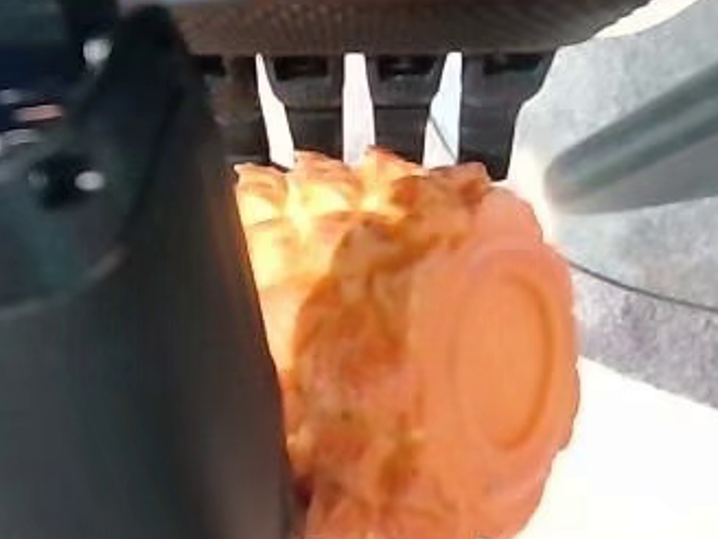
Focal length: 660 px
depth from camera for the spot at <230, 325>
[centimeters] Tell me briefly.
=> It's 6.6 centimetres away.
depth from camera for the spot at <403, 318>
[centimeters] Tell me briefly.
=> It's 11.4 centimetres away.
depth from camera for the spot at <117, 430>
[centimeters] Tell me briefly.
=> It's 6.0 centimetres away.
